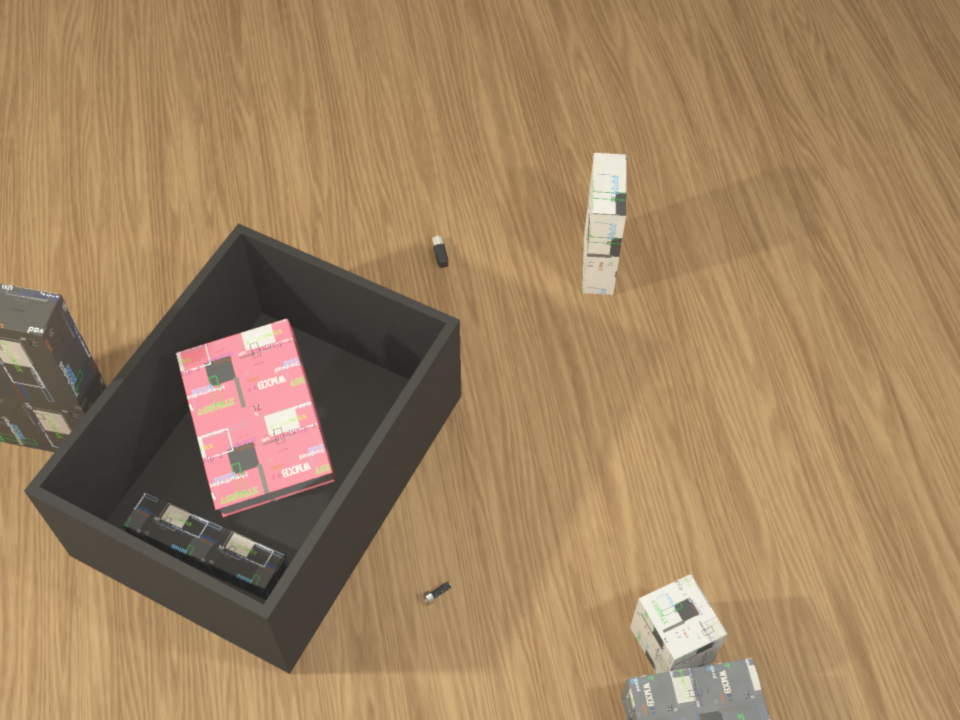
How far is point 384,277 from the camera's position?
1.621 meters

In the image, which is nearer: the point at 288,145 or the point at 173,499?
the point at 173,499

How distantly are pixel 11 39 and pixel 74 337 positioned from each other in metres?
0.774

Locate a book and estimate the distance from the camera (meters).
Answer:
[255, 418], 1.331 meters

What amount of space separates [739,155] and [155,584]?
99.3 centimetres

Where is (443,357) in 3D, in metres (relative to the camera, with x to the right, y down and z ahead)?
(-0.041, -0.003, 1.381)

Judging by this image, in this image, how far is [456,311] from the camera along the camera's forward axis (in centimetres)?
159.2

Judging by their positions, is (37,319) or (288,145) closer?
(37,319)

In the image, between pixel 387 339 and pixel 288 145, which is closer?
pixel 387 339

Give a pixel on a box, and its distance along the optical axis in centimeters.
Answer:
(677, 627), 127.0 centimeters

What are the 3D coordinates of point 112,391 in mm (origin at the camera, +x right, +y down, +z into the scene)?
(-401, 34, 1328)

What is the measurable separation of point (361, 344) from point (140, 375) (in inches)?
11.11

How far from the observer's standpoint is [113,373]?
1.540 metres

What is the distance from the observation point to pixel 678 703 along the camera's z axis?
1.251 meters

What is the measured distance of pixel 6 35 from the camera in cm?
186.5

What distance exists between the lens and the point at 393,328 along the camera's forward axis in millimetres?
1447

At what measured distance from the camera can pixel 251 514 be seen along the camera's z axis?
143.3 cm

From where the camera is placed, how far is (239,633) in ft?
4.253

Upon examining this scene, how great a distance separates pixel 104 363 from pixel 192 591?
420 mm
